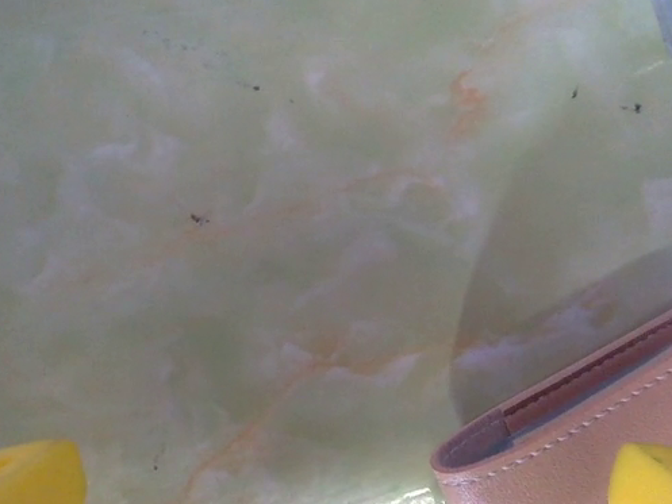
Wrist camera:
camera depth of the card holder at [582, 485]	95 mm.
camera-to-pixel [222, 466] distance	114 mm.
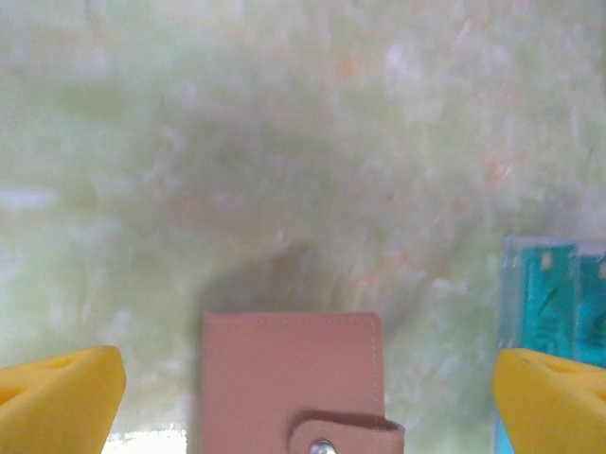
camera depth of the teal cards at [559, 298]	253 mm.
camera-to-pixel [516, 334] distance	280 mm.
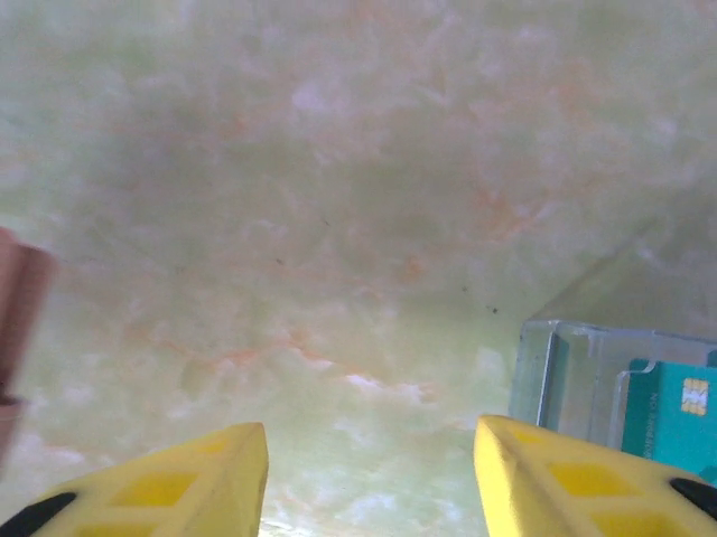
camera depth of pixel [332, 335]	211 mm.
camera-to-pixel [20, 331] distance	115 mm.
